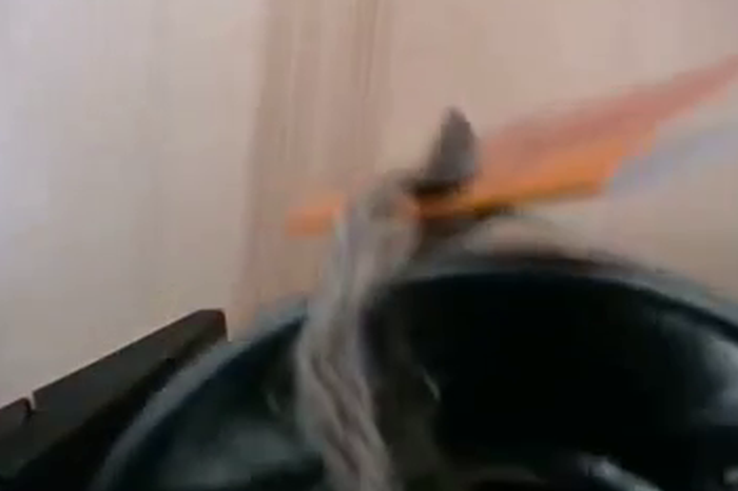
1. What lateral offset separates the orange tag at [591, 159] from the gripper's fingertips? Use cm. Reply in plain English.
Seen from the wrist camera, the orange tag at [591, 159] is offset from the fingertips by 2.4 cm to the right.
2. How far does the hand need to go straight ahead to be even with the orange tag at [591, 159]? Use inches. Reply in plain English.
The fingertips would draw level with the orange tag at [591, 159] after a forward move of 1.4 in.
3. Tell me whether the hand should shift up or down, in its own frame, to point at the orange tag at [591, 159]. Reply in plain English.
In the gripper frame, pointing straight at the orange tag at [591, 159] requires the gripper to move up.
